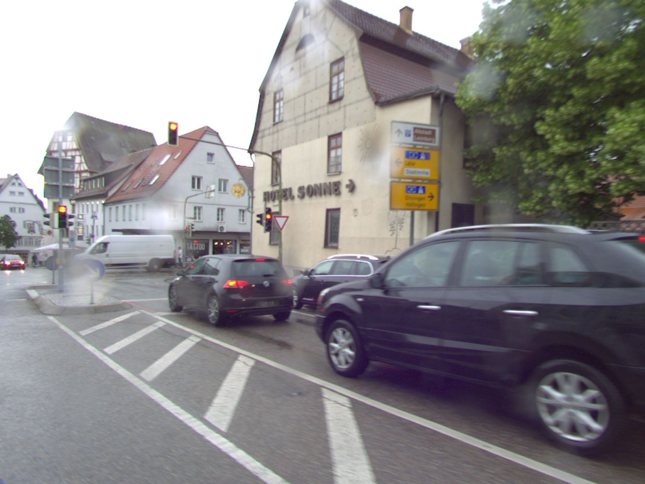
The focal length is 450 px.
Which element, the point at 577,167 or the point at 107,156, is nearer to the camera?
the point at 577,167

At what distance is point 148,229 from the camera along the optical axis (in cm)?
3746

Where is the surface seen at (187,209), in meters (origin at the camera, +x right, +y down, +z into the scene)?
(-11.75, -2.72, 39.22)

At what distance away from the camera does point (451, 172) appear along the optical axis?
13.9 metres

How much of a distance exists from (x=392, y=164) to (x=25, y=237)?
283 feet

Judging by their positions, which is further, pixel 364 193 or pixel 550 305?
pixel 364 193

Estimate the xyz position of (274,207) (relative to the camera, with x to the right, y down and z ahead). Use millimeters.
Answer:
(-2471, -1700, 22968)

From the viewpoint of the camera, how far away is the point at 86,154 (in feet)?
212

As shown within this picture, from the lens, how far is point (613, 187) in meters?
10.9

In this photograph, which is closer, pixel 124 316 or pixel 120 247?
pixel 124 316

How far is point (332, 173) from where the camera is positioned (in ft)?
61.4

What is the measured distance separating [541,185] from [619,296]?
9546mm

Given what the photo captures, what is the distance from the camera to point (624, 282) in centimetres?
299

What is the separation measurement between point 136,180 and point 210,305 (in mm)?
36012

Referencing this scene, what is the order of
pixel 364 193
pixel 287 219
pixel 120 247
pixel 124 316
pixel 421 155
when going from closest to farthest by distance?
1. pixel 124 316
2. pixel 421 155
3. pixel 364 193
4. pixel 287 219
5. pixel 120 247

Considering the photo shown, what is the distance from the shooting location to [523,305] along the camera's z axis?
3.49 m

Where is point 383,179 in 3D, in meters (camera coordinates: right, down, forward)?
(2.22, -2.21, 16.18)

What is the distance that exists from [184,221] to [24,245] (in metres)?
57.8

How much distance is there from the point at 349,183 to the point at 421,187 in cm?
441

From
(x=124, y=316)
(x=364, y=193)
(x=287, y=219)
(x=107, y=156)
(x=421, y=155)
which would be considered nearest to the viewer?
(x=124, y=316)

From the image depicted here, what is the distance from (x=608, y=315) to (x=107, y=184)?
52992 millimetres

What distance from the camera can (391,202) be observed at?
15877 millimetres

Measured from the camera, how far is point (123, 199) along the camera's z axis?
41.7m
